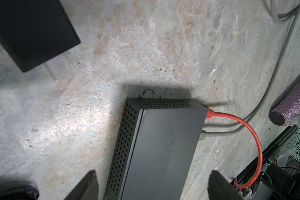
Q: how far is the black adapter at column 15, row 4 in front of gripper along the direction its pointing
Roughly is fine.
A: approx. 0.03 metres
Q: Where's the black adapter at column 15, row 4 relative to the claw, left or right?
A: left
